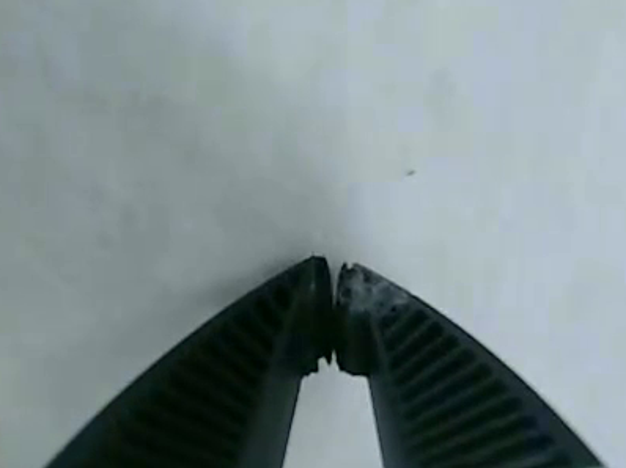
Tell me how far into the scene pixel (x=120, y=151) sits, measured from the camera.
Around 14.0 centimeters.

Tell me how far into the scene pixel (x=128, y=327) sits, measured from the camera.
Around 15.0 centimeters.

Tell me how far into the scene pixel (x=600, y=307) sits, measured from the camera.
Around 16.3 centimeters.

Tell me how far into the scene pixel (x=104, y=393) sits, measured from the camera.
Around 15.4 centimeters.

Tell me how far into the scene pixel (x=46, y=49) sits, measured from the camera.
Around 13.3 centimeters.

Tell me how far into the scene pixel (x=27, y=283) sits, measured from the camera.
Around 14.5 centimeters.

